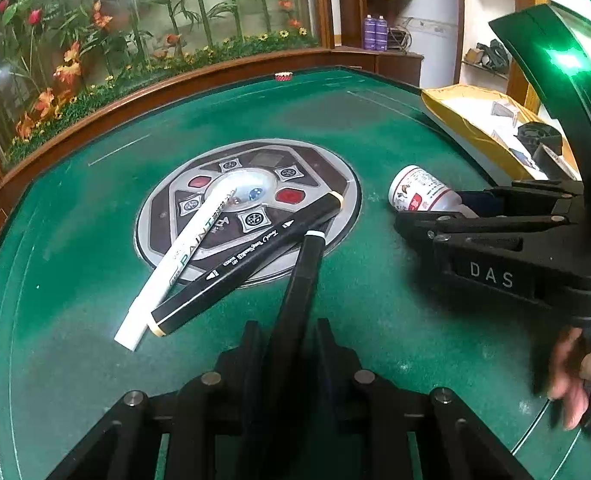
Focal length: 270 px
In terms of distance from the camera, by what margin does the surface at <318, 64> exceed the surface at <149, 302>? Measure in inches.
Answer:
The surface at <318, 64> is farther by 40.3 inches.
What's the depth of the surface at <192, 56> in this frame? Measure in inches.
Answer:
The surface at <192, 56> sits about 36.0 inches away.
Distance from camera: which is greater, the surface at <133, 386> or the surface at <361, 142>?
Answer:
I'd go with the surface at <361, 142>.
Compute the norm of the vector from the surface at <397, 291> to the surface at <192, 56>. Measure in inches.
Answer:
approx 49.7 inches
